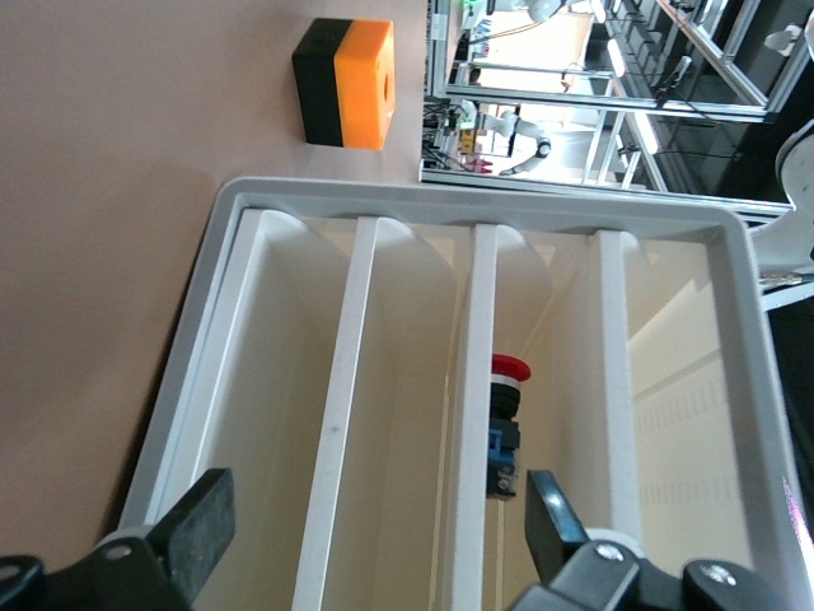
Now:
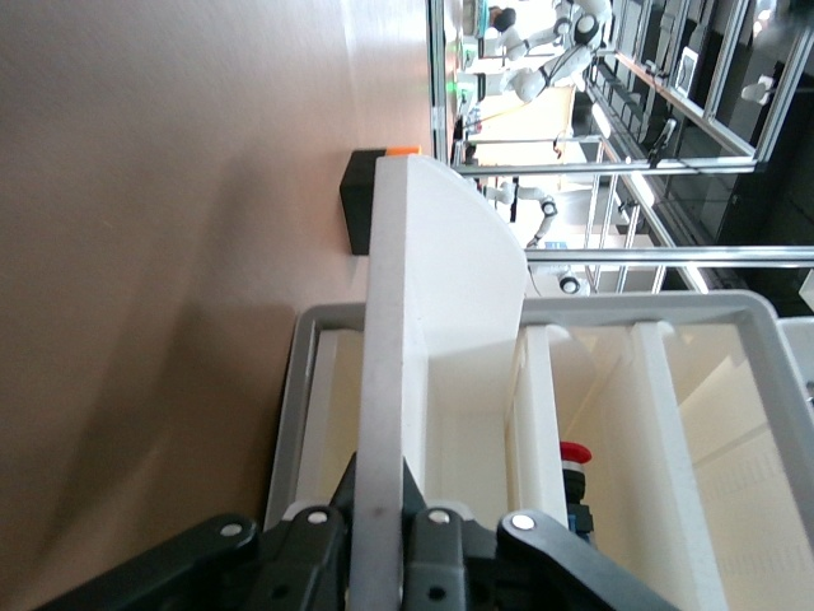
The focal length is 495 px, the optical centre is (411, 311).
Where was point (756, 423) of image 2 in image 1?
[708, 350]
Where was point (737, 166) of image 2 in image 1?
[746, 114]
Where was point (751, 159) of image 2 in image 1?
[761, 109]
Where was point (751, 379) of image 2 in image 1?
[711, 305]
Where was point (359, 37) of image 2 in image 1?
out of view
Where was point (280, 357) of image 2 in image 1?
[191, 230]
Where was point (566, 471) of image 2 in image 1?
[501, 385]
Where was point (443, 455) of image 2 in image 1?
[380, 363]
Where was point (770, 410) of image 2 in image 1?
[724, 338]
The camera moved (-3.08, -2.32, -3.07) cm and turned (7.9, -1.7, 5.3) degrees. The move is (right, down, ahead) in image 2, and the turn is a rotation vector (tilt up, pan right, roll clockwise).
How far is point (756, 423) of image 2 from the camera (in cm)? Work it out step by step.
Same point in image 1: (708, 350)
Lens distortion: small
Without the rotation = (708, 350) rotated by (-7.9, 1.7, -5.3) degrees = (739, 392)
Disparity in y = 392 - 423 = -31 px
Pixels from centre = 392 - 311 = 81 px
Depth = (focal length * move down - pixels from centre * move ahead) / disparity = (495 * (-2.32) - 81 * (-3.07)) / (-31) = (-1148.4 - (-248.67)) / (-31) = -899.73 / (-31) = 29.0 cm
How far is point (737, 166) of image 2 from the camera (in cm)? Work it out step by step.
Same point in image 1: (746, 114)
Lens distortion: small
Without the rotation = (746, 114) rotated by (-7.9, 1.7, -5.3) degrees = (735, 157)
Disparity in y = 157 - 166 = -9 px, too small to triangulate
Depth ~ 182.4 cm
